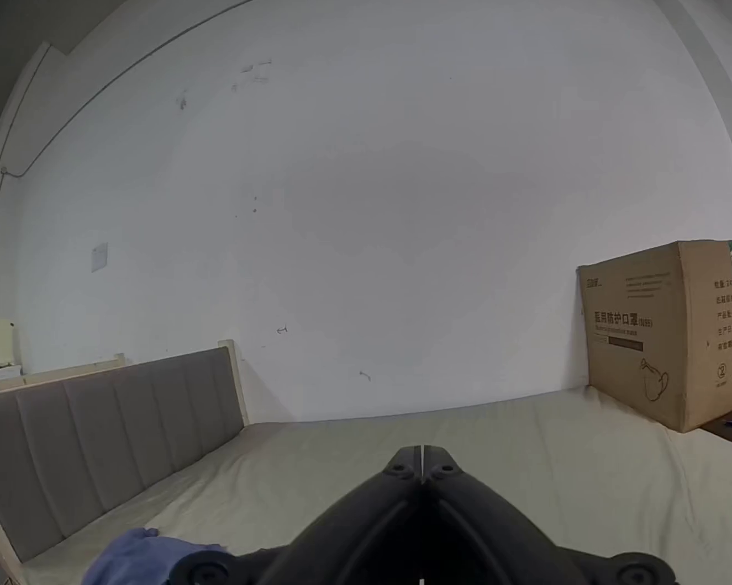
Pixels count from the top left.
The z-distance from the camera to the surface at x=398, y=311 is 4.0 feet.
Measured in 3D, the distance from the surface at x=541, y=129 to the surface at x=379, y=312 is 3.5 feet.
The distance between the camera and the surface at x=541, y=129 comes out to 3.7 feet.
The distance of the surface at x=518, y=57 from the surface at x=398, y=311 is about 4.6 feet.
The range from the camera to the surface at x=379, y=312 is 4.0 feet.
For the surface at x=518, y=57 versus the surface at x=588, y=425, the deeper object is the surface at x=518, y=57.
